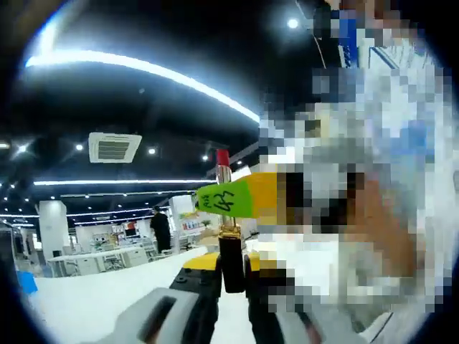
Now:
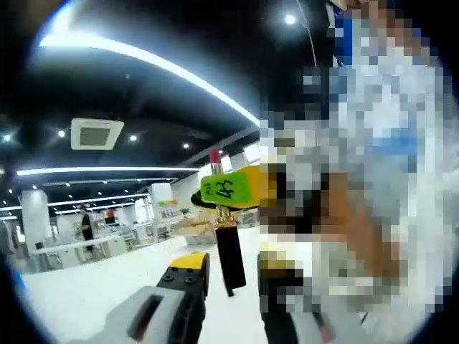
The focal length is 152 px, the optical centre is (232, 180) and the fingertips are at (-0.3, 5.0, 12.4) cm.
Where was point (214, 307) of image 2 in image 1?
[230, 311]
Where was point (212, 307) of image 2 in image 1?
[229, 309]
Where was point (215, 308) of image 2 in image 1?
[232, 312]
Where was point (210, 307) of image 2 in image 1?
[224, 309]
